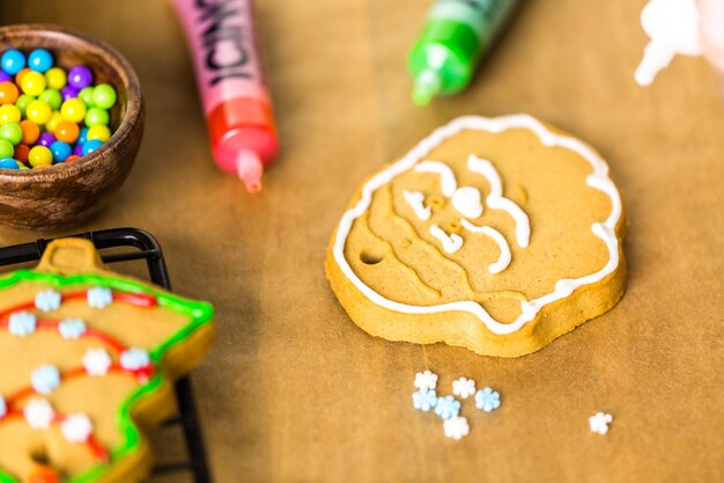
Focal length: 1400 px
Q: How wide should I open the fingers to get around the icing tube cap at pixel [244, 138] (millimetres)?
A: 20 mm.
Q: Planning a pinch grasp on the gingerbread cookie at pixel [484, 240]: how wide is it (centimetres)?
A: 7.2 cm.
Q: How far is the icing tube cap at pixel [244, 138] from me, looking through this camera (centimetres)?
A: 43.9 cm.
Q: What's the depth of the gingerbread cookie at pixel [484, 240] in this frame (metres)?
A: 0.418 m.
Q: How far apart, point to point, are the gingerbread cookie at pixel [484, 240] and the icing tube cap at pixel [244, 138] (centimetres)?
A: 8.3 cm.
